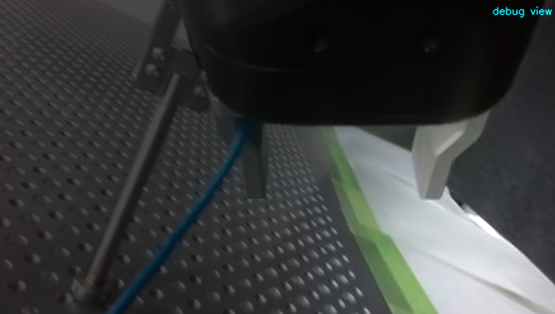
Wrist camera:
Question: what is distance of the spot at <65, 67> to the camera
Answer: The spot at <65, 67> lies at roughly 47.6 centimeters from the camera.

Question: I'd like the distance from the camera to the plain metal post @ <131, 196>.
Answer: In camera coordinates, the plain metal post @ <131, 196> has a depth of 21.8 centimeters.

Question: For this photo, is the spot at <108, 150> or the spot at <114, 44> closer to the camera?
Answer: Of the spot at <108, 150> and the spot at <114, 44>, the lower depth value goes to the spot at <108, 150>.

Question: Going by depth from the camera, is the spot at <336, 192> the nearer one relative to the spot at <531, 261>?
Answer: yes

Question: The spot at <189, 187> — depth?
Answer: Seen from the camera, the spot at <189, 187> lies at a depth of 37.4 centimeters.

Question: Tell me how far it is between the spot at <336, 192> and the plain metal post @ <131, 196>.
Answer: The distance from the spot at <336, 192> to the plain metal post @ <131, 196> is 31.8 centimeters.

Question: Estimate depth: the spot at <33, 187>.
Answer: The spot at <33, 187> has a depth from the camera of 29.2 centimeters.

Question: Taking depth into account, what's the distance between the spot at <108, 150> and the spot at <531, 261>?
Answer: Measured in 3D, the distance from the spot at <108, 150> to the spot at <531, 261> is 61.7 centimeters.

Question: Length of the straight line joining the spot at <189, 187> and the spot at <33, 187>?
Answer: A string stretched from the spot at <189, 187> to the spot at <33, 187> would measure 11.0 centimeters.

